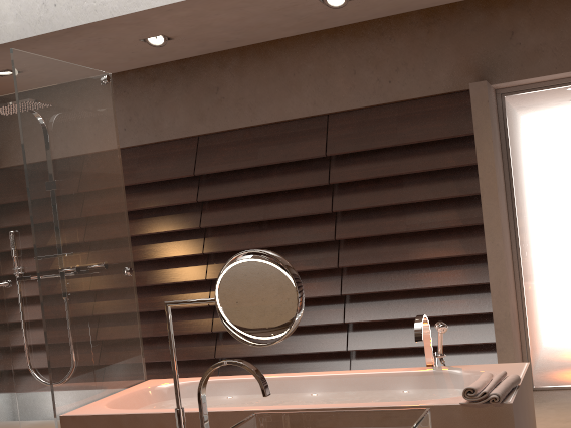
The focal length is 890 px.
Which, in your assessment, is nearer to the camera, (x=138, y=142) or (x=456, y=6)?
(x=456, y=6)

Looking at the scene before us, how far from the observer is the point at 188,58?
6.47m

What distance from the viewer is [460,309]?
5.81m

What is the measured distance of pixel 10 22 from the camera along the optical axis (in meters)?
5.11

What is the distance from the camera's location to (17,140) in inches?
200

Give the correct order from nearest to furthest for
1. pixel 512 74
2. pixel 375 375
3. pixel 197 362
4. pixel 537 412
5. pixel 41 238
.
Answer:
pixel 41 238 → pixel 375 375 → pixel 537 412 → pixel 512 74 → pixel 197 362

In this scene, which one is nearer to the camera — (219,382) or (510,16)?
(219,382)

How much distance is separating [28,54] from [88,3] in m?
0.90

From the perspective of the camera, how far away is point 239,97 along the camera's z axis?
6.35m

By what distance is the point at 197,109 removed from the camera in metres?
6.46

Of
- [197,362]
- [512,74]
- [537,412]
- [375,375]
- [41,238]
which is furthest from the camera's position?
[197,362]

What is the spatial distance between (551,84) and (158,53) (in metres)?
2.55

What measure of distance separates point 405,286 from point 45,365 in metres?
2.38

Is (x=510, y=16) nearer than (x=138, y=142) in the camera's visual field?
Yes

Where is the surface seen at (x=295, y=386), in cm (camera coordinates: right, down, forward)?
(5, 87, 447)

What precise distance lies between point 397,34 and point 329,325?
1987mm

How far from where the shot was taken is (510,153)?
6.05 meters

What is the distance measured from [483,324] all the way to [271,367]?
1.48 m

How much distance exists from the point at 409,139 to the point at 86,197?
7.63 ft

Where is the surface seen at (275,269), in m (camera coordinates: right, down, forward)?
(-0.02, 0.10, 1.64)

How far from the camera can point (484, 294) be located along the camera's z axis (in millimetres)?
5814

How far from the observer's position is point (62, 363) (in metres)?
4.10

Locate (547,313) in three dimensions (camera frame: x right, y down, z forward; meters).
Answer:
(1.71, 0.66, 5.98)
